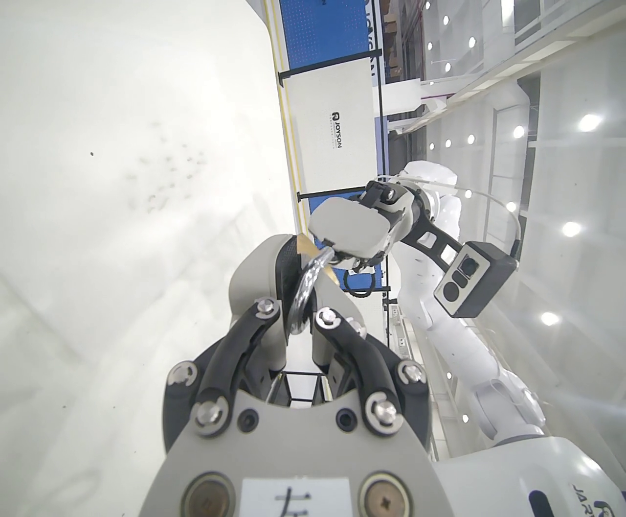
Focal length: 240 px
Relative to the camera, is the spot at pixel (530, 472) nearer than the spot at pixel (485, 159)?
Yes.
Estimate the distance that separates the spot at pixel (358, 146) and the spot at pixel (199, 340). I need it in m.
3.14 meters.
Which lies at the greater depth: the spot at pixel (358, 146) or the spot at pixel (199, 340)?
The spot at pixel (358, 146).
